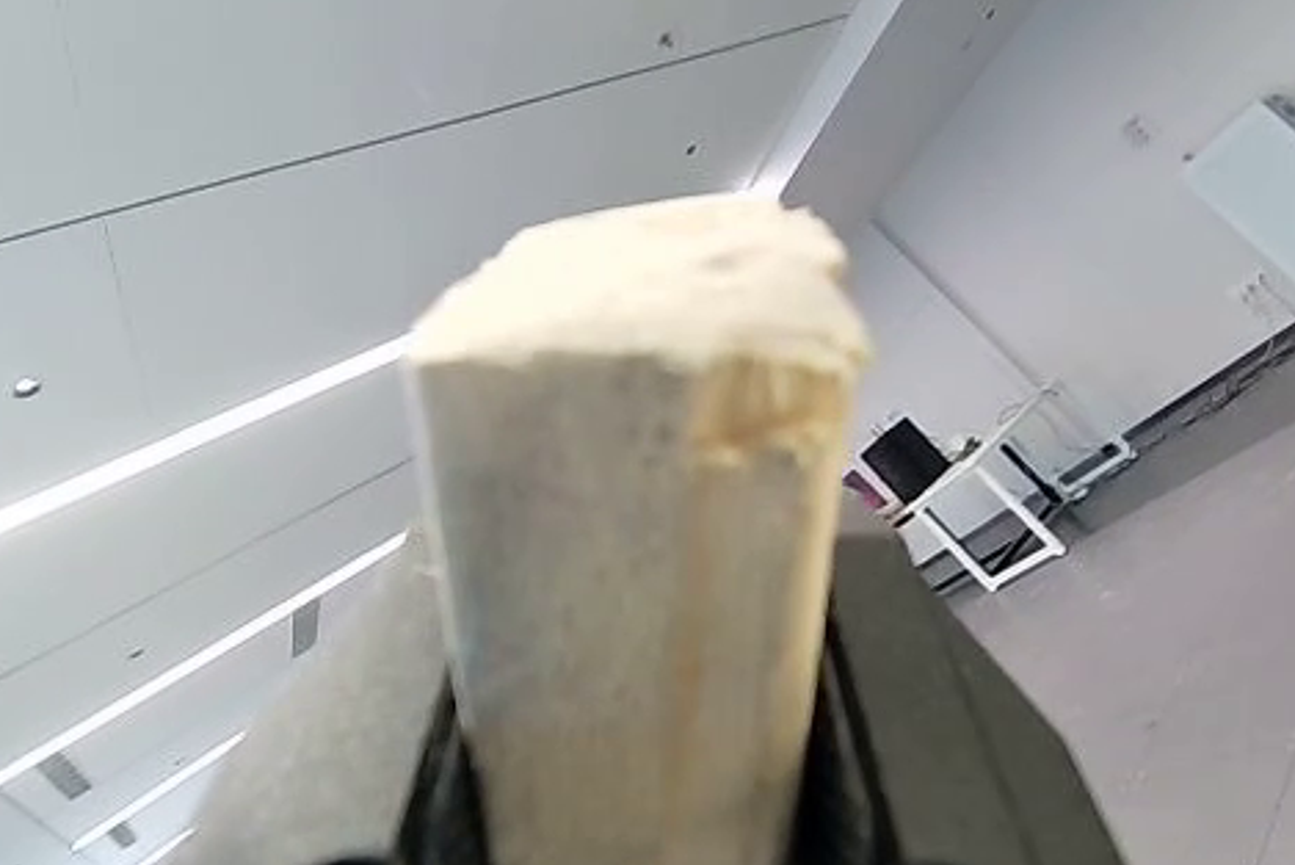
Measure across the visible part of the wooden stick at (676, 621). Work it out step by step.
True span ≈ 2.7 cm
Opposite edges: (450, 653), (824, 601)
Apparent span = √((824 − 450)² + (653 − 601)²) = 378 px
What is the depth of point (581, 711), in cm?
6.0
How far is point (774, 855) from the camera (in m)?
0.066
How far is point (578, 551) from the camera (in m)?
0.056
